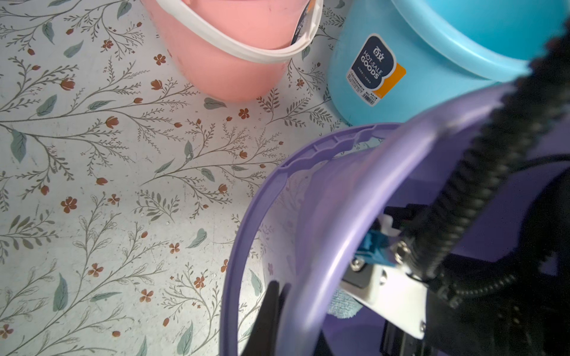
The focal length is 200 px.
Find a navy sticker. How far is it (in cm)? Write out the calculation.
Pixel: (375, 62)
Opposite edges: (359, 79), (387, 47)
Size in the image = √((387 − 359)² + (79 − 47)²) = 43 px
Physical size ≈ 4.4 cm
Distance from the camera = focal length × physical size / size in the image = 200 × 4.4 / 43 = 20.5 cm
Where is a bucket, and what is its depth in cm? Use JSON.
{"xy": [454, 47], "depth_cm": 15.0}
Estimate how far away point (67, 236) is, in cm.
22.9
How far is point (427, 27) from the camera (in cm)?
14.9
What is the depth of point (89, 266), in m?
0.23
